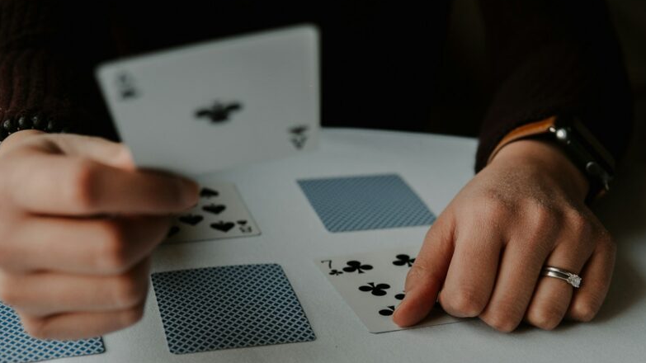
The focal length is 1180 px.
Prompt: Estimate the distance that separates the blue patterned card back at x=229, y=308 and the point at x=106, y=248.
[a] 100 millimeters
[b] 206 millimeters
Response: [a]

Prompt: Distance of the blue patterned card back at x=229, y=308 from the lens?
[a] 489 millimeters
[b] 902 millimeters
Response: [a]

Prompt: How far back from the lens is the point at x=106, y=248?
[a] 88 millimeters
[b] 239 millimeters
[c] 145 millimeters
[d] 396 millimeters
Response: [d]

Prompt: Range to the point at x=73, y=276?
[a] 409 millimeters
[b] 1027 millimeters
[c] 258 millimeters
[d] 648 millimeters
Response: [a]

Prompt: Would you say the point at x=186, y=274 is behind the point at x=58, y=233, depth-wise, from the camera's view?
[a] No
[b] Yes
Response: [b]

